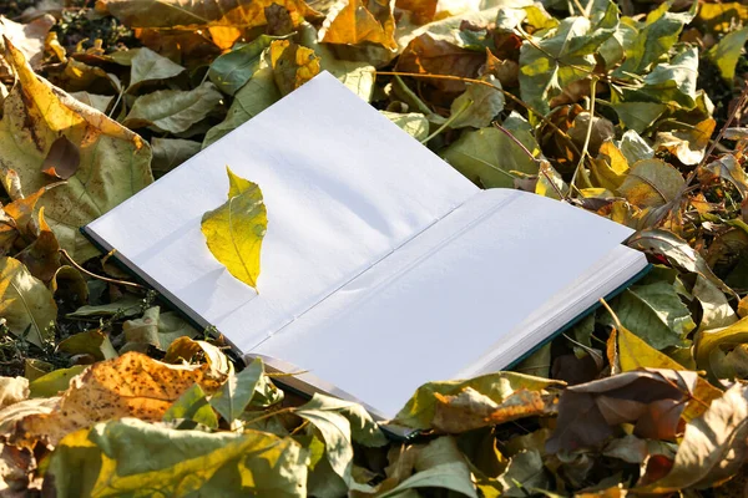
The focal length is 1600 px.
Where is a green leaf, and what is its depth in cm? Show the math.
Pixel: (480, 385)
Endpoints: (393, 420), (562, 382)
Size in the image = sqrt((562 - 393)^2 + (420 - 382)^2) = 173 px
Physical size ≈ 9.5 cm
Depth = focal length * physical size / size in the image = 1600 * 9.5 / 173 = 87.9 cm
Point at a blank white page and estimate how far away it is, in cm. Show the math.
Pixel: (304, 199)
Endpoints: (132, 267), (431, 155)
Size in the image = sqrt((431 - 132)^2 + (267 - 155)^2) = 319 px
Physical size ≈ 20.1 cm
Depth = focal length * physical size / size in the image = 1600 * 20.1 / 319 = 100.8 cm
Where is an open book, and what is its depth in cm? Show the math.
Pixel: (369, 253)
Endpoints: (85, 228), (638, 273)
Size in the image = sqrt((638 - 85)^2 + (273 - 228)^2) = 555 px
Physical size ≈ 33.6 cm
Depth = focal length * physical size / size in the image = 1600 * 33.6 / 555 = 96.9 cm
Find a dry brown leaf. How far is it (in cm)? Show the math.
Pixel: (622, 407)
Endpoints: (549, 438), (696, 384)
Size in the image = sqrt((696 - 549)^2 + (438 - 384)^2) = 157 px
Physical size ≈ 8.4 cm
Depth = focal length * physical size / size in the image = 1600 * 8.4 / 157 = 85.6 cm
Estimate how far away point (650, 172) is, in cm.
104.0
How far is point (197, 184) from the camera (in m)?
1.012
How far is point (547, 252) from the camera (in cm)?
94.9
